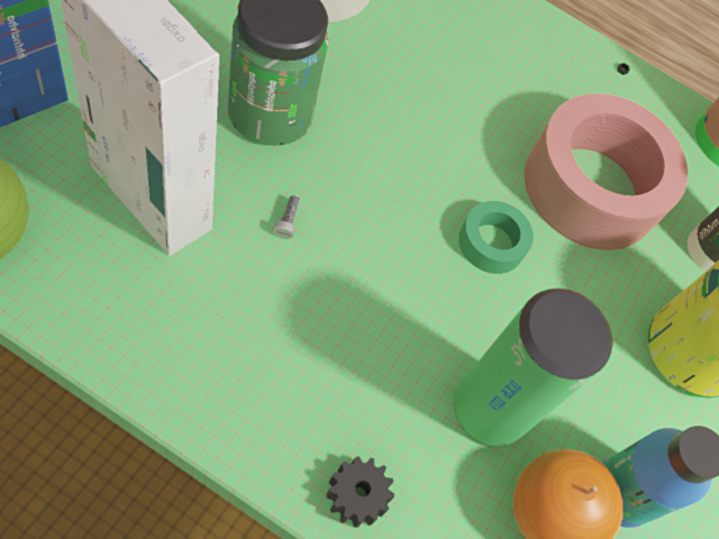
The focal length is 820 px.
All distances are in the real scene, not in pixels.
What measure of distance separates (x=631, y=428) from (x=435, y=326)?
0.15 metres

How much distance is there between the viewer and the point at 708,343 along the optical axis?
1.715 feet

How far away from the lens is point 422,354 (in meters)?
0.56

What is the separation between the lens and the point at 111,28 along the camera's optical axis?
414 millimetres

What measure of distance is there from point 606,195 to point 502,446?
197 millimetres

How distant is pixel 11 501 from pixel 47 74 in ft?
2.70

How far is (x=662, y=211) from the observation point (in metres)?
0.59

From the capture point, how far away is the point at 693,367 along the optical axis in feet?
1.79

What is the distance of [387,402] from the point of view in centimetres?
53.5

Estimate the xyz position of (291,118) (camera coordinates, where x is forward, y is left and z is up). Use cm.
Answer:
(58.3, 4.8, 10.7)

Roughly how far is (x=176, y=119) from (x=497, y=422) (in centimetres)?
25.6

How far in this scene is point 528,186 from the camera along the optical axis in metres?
0.63

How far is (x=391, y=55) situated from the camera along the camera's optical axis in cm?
67.8

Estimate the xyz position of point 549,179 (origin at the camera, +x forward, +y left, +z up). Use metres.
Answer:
(0.601, -0.141, 0.067)

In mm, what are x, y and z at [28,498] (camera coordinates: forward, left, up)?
(1193, 471, -326)

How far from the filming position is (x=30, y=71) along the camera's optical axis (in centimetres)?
55.5
